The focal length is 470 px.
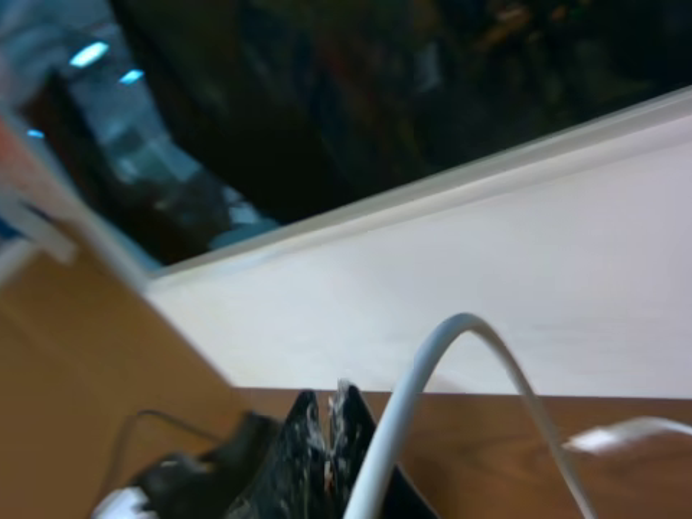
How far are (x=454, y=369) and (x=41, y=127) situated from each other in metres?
1.082

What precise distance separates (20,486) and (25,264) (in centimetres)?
46.2

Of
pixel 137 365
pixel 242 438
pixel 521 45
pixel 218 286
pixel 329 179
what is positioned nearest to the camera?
pixel 242 438

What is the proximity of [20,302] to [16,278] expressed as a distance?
0.051 metres

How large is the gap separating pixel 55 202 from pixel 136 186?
0.588 feet

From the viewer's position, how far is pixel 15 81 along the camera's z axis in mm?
1007

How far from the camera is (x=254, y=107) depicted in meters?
0.842

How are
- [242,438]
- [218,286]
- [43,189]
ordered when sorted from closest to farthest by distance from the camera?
[242,438] < [218,286] < [43,189]

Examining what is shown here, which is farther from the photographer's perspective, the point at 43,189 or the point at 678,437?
the point at 43,189

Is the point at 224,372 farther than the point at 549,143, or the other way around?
the point at 224,372

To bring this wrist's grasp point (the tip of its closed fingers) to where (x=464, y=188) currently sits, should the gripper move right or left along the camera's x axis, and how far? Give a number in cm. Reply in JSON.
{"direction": "right", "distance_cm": 14.1}

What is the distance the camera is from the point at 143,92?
92.6cm

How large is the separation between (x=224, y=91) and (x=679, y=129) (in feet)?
2.295

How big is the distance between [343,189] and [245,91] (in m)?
0.249

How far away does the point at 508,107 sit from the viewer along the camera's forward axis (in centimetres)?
65.9

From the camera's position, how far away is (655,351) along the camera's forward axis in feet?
1.898

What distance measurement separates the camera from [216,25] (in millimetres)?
780

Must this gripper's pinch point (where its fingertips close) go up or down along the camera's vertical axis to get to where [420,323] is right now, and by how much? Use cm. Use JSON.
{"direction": "down", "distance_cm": 6.5}

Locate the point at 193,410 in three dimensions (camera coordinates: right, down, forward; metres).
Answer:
(-0.390, 0.386, 1.174)

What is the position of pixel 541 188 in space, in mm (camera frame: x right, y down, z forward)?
(204, -75, 503)

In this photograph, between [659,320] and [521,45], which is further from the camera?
[521,45]

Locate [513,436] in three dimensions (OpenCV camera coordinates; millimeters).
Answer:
(243, 257, 695)

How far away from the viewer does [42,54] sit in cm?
94.9

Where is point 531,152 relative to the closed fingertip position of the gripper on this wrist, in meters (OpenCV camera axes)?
(0.200, -0.147, 0.408)

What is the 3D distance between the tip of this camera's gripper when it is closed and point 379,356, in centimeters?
76.7

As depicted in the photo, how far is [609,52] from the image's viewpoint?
22.76 inches

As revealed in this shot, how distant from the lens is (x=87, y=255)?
1.078m
